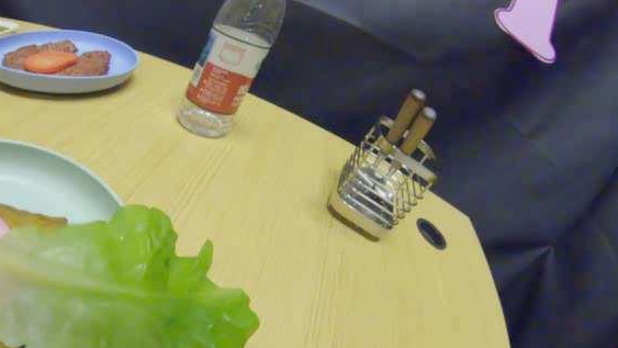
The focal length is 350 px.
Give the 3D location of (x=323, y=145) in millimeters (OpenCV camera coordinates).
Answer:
(22, -47, 518)

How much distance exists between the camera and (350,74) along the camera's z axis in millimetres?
655

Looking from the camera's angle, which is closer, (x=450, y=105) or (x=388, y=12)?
(x=388, y=12)

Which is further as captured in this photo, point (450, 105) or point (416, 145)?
point (450, 105)

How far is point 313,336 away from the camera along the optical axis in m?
0.21

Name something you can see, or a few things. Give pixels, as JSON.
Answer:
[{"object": "greens", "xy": [110, 296]}]

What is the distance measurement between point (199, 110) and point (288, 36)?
35.4cm

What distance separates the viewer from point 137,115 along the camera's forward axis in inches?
13.68

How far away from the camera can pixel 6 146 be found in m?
0.17

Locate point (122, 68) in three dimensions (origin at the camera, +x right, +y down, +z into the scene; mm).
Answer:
(-226, -168, 396)

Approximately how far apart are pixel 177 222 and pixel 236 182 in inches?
3.75

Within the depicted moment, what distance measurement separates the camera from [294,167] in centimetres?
41.3

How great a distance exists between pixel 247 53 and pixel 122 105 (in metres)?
0.16

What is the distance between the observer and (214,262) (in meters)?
0.23

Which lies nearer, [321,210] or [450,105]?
[321,210]

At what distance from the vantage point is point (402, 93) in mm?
673

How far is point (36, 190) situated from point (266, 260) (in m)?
0.17

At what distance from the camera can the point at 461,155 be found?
72.7 cm
